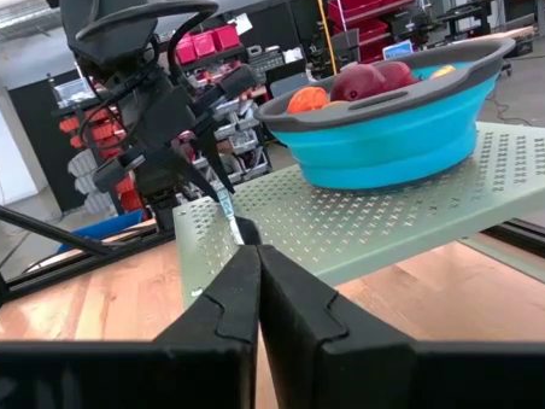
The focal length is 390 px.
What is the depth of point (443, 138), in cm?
26.5
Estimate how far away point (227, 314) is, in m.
0.066
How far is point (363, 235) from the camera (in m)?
0.251
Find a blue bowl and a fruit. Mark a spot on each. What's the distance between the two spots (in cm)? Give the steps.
Blue bowl: pixel (376, 142), depth ≈ 26.1 cm
Fruit: pixel (361, 82), depth ≈ 32.0 cm
Offset in the image plane ≈ 5.8 cm
Depth offset = 32.0 - 26.1 = 5.9 cm
Straight-line distance = sqrt(offset in the image plane^2 + depth offset^2) = sqrt(5.8^2 + 5.9^2) = 8.3 cm
